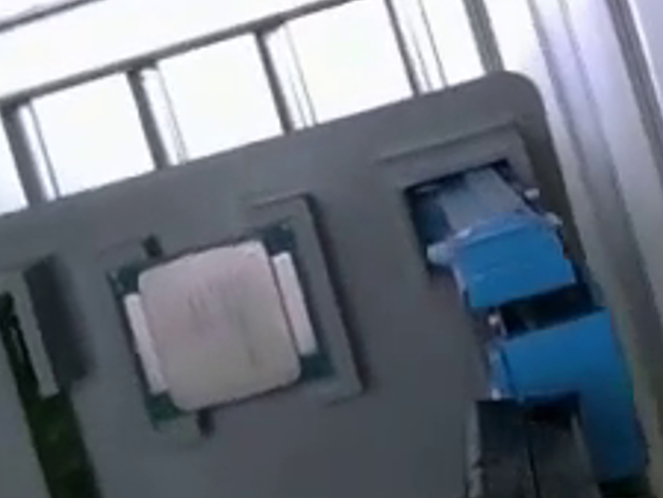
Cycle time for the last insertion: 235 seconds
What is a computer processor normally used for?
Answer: Running a computer's programs
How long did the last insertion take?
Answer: 235 seconds
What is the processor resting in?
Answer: It sits in a recess in a flat grey plate.
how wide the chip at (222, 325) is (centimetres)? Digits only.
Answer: 5.1
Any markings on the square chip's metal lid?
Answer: Yes, there are faint, blurry marks that can't be read.
